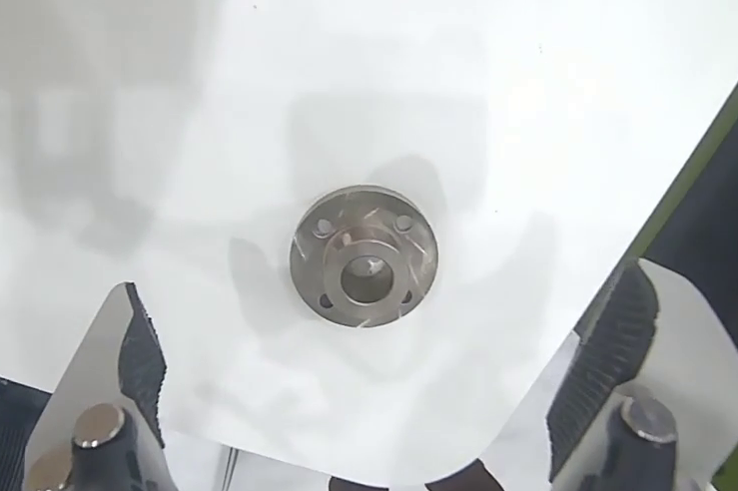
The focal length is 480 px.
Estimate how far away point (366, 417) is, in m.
0.221
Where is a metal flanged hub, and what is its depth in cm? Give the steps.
Location: (364, 247)
Edge pixels: (291, 256), (436, 256)
Size in pixels = 436 - 291 = 145 px
Physical size ≈ 5.5 cm
Depth = focal length · physical size / size in pixels = 480 · 5.5 / 145 = 18.2 cm
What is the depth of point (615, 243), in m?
0.196
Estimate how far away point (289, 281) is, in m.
0.192
